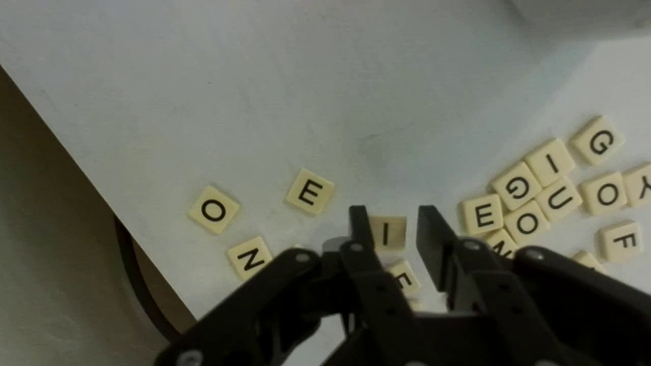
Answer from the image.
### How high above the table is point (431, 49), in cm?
It's 0.0 cm up.

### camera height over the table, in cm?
It's 17.9 cm up.

